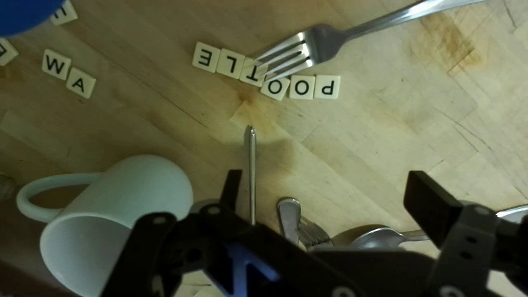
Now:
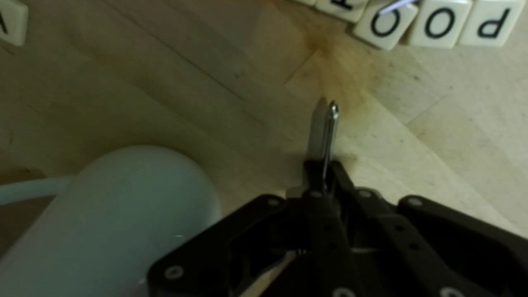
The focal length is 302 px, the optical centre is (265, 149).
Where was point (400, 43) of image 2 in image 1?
[285, 97]
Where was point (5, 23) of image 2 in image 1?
[83, 87]
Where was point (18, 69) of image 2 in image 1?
[84, 111]
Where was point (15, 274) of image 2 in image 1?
[84, 200]
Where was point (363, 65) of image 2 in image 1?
[270, 108]
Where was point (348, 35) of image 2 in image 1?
[259, 93]
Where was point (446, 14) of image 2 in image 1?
[303, 83]
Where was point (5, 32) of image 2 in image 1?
[82, 91]
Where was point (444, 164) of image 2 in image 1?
[330, 168]
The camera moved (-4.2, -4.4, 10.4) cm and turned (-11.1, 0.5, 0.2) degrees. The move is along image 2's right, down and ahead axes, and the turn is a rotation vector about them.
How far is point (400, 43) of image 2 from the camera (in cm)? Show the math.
In image 1: (285, 97)
Lens distortion: small
Without the rotation = (285, 97) rotated by (11.1, -0.5, -0.2) degrees = (283, 34)
Parallax in x = 283 - 400 = -117 px
Pixels from centre = 283 - 265 = 18 px
Depth = (focal length × move right - pixels from centre × move ahead) / parallax = (302 × (-4.2) - 18 × 10.4) / (-117) = (-1268.4 - 187.2) / (-117) = -1455.6 / (-117) = 12.4 cm
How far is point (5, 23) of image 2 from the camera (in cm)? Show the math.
In image 1: (83, 87)
Lens distortion: small
Without the rotation = (83, 87) rotated by (11.1, -0.5, -0.2) degrees = (68, 23)
Parallax in x = 68 - 5 = 63 px
Pixels from centre = 68 - 265 = -197 px
Depth = (focal length × move right - pixels from centre × move ahead) / parallax = (302 × (-4.2) - (-197) × 10.4) / 63 = (-1268.4 - (-2048.8)) / 63 = 780.4 / 63 = 12.4 cm
